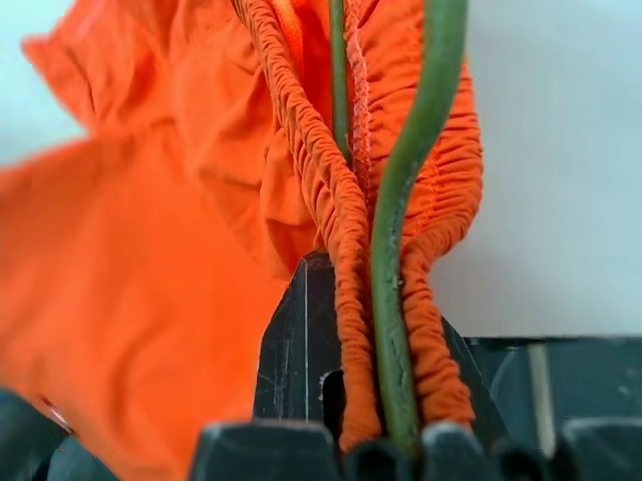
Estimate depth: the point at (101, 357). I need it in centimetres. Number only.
21
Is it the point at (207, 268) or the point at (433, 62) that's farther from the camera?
point at (207, 268)
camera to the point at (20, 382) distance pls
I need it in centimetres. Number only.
22
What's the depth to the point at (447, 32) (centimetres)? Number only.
7
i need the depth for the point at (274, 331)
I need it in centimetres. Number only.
7
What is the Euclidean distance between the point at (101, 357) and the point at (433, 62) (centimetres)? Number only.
21
